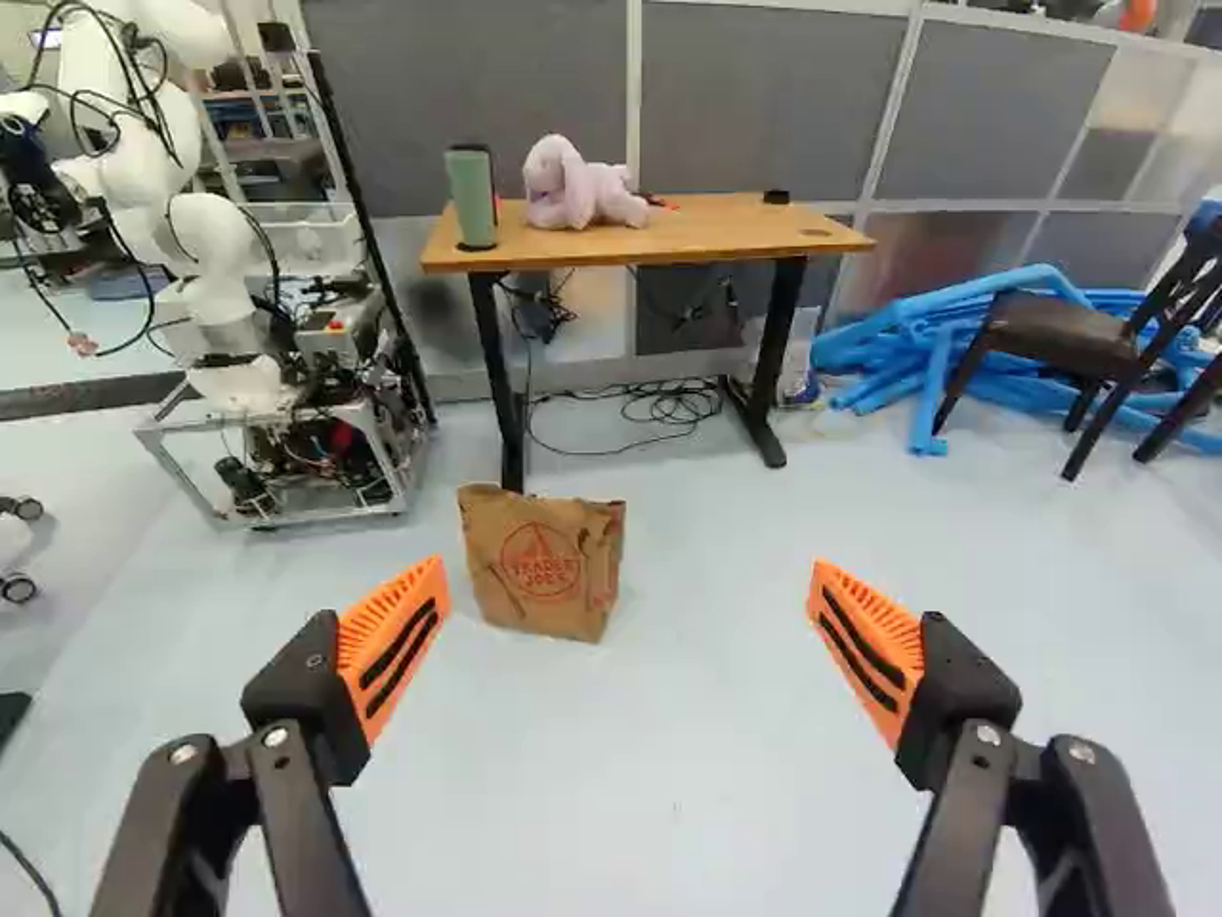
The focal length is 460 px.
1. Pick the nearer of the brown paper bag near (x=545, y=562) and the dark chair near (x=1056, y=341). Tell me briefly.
The brown paper bag, it seems.
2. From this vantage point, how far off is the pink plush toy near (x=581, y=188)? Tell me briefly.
107.5 cm, roughly.
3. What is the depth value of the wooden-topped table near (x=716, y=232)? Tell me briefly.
It's roughly 113.8 cm from the lens.
